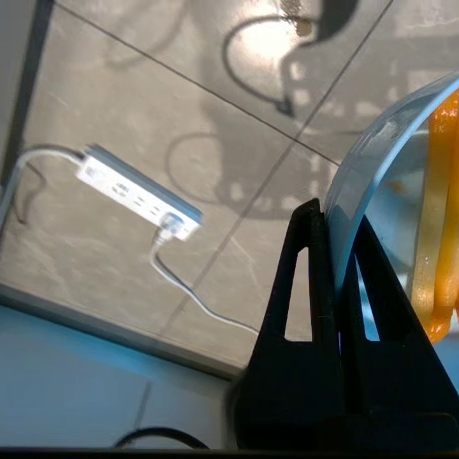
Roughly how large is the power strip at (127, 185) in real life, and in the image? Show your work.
Actual size: about 20.9 cm
Edge pixels: (84, 159), (196, 229)
Size in the image = sqrt((196 - 84)^2 + (229 - 159)^2) = 132 px
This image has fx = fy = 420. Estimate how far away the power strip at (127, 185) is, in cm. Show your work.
Distance = focal length * actual size / size in the image = 420 * 20.9 / 132 = 66.5 cm
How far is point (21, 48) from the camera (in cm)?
47.0
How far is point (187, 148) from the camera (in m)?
0.670
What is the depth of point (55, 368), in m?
0.835
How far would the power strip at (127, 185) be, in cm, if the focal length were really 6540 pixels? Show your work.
Distance = focal length * actual size / size in the image = 6540 * 20.9 / 132 = 1035.5 cm
